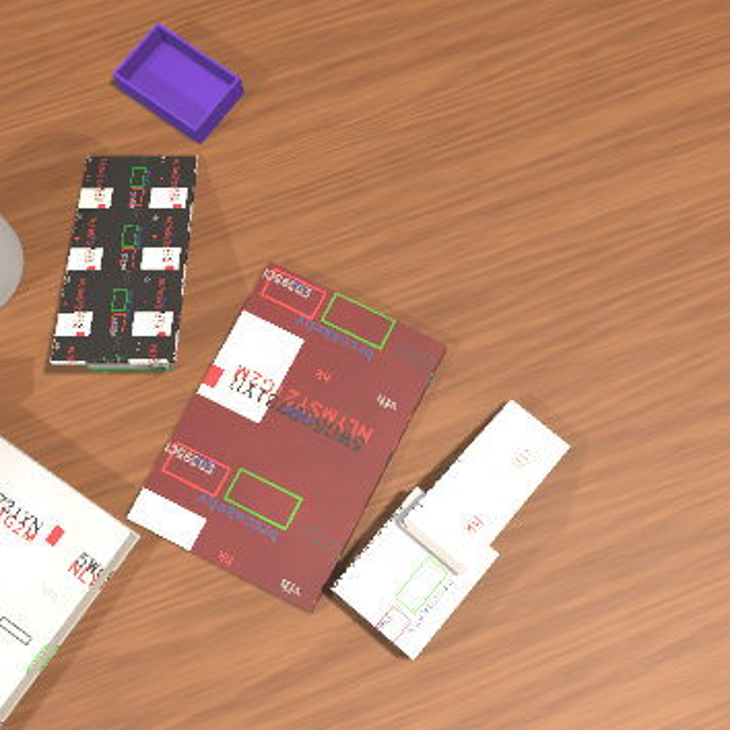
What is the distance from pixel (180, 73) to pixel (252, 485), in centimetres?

31.4 cm

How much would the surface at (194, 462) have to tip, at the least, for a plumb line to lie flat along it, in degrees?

90°

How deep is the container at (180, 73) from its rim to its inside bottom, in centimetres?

1.8 cm

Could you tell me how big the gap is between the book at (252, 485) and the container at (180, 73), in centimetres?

10.8 cm

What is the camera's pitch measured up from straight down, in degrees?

16°

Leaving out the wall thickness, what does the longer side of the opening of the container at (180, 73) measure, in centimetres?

7.2 cm

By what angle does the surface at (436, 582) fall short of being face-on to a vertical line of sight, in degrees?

0°

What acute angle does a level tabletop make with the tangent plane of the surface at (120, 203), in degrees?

16°

